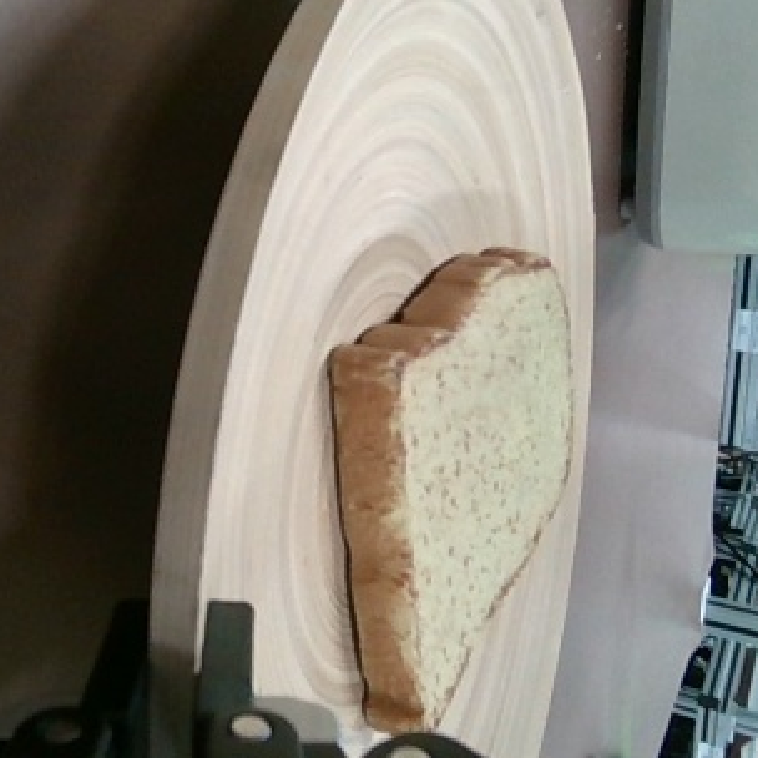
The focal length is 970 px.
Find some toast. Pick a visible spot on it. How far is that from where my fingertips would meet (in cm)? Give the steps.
Where the fingertips would meet: at (179, 695), depth: about 16.4 cm
Toast: at (460, 470), depth: about 26.9 cm
Forward = object depth - fingertip depth = 26.9 - 16.4 = 10.5 cm
Right of the fingertips: about 7.2 cm
Down from the fingertips: about -2.3 cm
Total distance = sqrt(forward^2 + right^2 + down^2) = sqrt(10.5^2 + 7.2^2 + (-2.3)^2) = 12.9 cm
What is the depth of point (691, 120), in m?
0.555
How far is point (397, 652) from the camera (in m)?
0.254
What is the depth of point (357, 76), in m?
0.216
